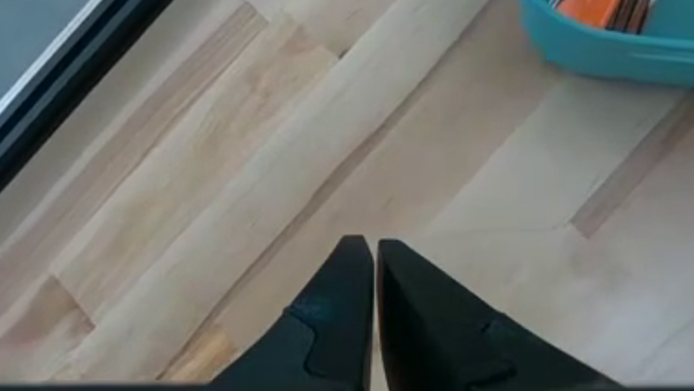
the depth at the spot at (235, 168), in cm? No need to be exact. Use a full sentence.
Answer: The z-distance from the camera to the spot at (235, 168) is 30 centimeters.
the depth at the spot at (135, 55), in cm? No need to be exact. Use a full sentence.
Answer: The z-distance from the camera to the spot at (135, 55) is 31 centimeters.
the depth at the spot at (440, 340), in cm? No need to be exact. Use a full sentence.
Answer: The z-distance from the camera to the spot at (440, 340) is 7 centimeters.
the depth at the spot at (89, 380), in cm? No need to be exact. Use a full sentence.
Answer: The z-distance from the camera to the spot at (89, 380) is 30 centimeters.
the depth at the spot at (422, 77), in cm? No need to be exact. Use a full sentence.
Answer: The z-distance from the camera to the spot at (422, 77) is 29 centimeters.
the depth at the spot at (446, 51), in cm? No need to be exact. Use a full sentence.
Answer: The z-distance from the camera to the spot at (446, 51) is 29 centimeters.
